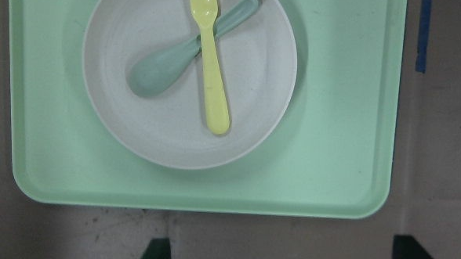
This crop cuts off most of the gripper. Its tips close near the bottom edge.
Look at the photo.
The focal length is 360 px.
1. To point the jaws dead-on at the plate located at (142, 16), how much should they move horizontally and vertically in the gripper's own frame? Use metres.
left 0.120 metres / up 0.136 metres
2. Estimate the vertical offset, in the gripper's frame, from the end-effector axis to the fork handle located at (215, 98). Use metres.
up 0.056 metres
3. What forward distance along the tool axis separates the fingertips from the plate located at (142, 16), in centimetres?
20.6 centimetres
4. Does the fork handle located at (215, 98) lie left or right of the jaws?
left
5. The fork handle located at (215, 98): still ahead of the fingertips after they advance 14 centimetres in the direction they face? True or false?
true
